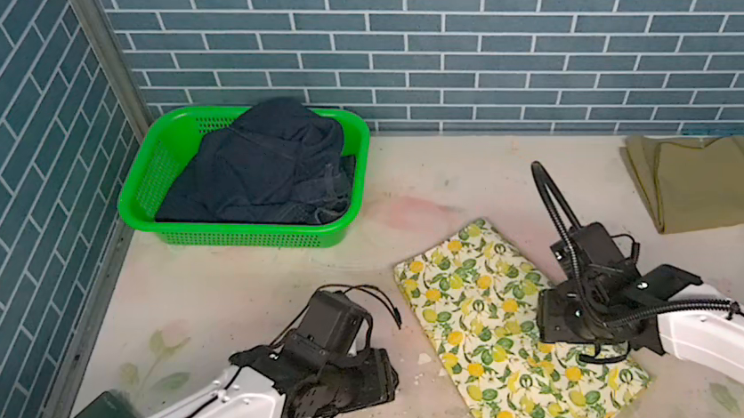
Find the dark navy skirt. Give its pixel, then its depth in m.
(282, 162), 1.109 m
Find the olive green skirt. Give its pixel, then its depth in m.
(714, 181), 1.154 m
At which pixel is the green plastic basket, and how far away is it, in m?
(165, 138), 1.130 m
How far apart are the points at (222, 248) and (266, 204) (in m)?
0.100
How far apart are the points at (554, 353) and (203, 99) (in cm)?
77.7
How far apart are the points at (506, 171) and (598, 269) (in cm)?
51.9
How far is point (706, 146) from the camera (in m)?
1.216
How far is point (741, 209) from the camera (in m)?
1.094
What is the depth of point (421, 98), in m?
1.213
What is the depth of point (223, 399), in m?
0.564
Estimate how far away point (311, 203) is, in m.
1.069
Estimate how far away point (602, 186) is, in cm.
117.1
